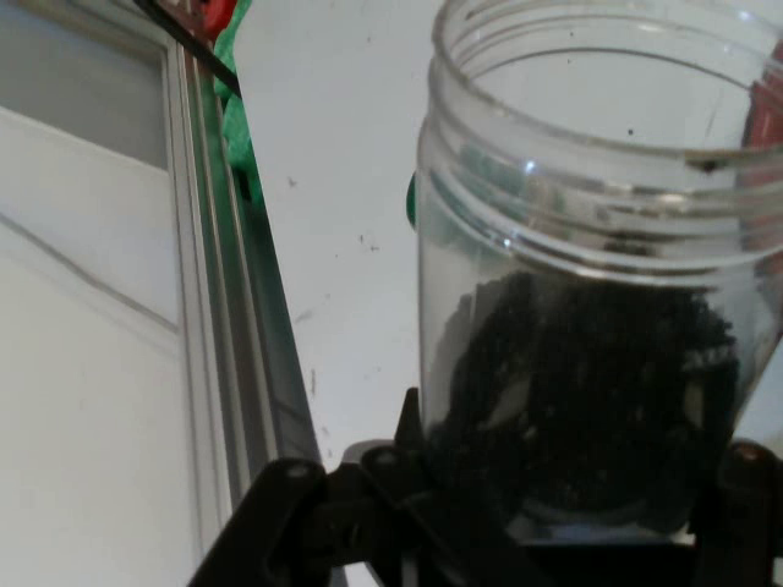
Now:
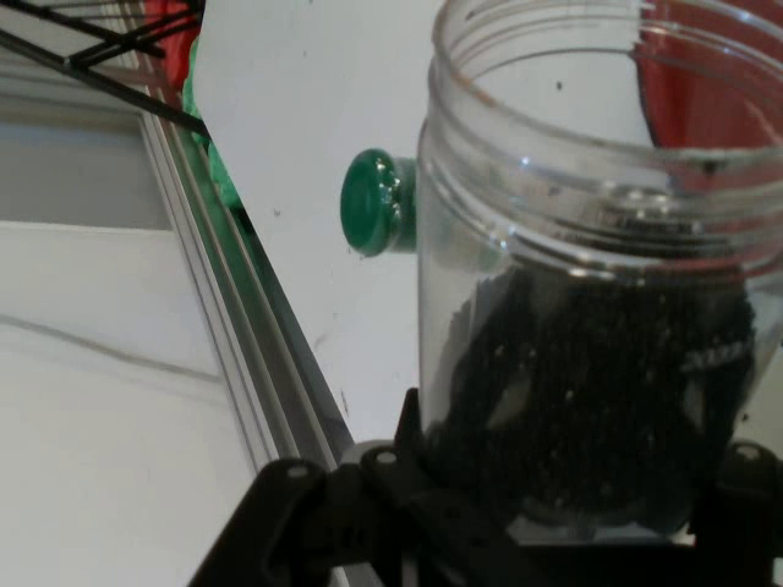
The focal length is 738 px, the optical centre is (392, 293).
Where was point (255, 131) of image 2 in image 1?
[291, 98]
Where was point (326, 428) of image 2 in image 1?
[273, 406]
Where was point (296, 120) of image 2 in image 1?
[340, 100]
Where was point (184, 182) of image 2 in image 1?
[193, 128]
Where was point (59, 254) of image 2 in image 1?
[49, 160]
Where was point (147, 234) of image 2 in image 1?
[142, 167]
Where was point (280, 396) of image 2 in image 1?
[237, 362]
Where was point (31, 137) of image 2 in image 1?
[52, 38]
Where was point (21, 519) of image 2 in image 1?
out of view
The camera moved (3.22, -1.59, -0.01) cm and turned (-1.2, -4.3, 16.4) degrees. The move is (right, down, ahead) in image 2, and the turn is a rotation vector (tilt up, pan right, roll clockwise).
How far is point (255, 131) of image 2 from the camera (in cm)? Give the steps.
In image 1: (291, 98)
Lens distortion: small
Corrected for the turn = (291, 98) rotated by (1.2, 4.3, -16.4) degrees = (293, 112)
Disparity in x = 293 - 255 = 38 px
Pixels from centre = 293 - 392 = -99 px
Depth = (focal length · move right - pixels from centre · move ahead) / disparity = (738 · 3.22 - (-99) · (-0.01)) / 38 = (2376.36 - 0.99) / 38 = 2375.37 / 38 = 62.5 cm
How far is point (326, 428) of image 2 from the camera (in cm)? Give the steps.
In image 1: (273, 406)
Lens distortion: small
Corrected for the turn = (273, 406) rotated by (1.2, 4.3, -16.4) degrees = (363, 410)
Disparity in x = 363 - 326 = 37 px
Pixels from centre = 363 - 392 = -29 px
Depth = (focal length · move right - pixels from centre · move ahead) / disparity = (738 · 3.22 - (-29) · (-0.01)) / 37 = (2376.36 - 0.29) / 37 = 2376.07 / 37 = 64.2 cm
